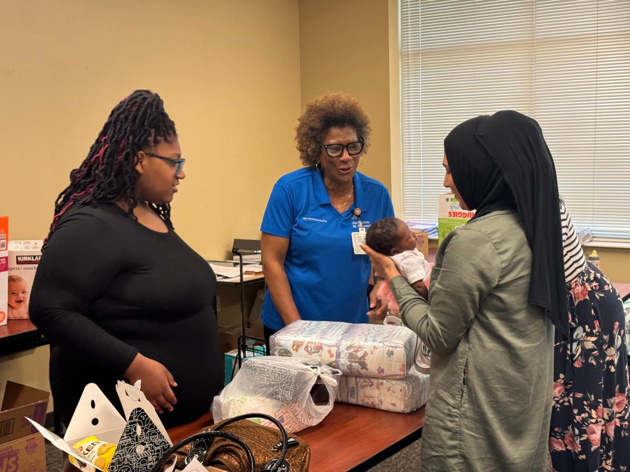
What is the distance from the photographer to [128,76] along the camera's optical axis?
379 centimetres

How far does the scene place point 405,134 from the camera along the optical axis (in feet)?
16.9

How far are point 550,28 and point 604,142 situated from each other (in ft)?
3.12

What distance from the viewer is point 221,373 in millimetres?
1786

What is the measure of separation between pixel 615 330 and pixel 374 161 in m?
3.41

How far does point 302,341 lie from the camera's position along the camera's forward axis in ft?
5.74

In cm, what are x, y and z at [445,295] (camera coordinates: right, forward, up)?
(29, 133, -13)

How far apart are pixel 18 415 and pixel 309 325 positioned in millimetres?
974

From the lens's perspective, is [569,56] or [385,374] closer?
[385,374]

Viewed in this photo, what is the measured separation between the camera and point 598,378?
172cm

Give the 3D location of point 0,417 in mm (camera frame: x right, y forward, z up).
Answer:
(-983, 1861, -566)

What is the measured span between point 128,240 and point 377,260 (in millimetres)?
661

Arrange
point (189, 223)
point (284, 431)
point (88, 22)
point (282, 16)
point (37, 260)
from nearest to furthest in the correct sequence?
point (284, 431)
point (37, 260)
point (88, 22)
point (189, 223)
point (282, 16)

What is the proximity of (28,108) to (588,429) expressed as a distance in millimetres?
3086

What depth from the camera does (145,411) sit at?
116cm

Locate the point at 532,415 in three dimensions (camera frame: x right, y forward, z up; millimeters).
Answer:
(512, 1399, -421)

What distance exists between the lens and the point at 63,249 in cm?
144

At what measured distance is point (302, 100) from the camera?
532 cm

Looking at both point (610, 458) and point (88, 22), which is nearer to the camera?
point (610, 458)

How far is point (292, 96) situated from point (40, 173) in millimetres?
2476

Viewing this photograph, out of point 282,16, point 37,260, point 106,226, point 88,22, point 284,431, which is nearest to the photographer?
point 284,431

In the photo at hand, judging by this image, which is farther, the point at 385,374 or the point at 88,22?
the point at 88,22

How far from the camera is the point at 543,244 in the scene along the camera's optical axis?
4.31 ft
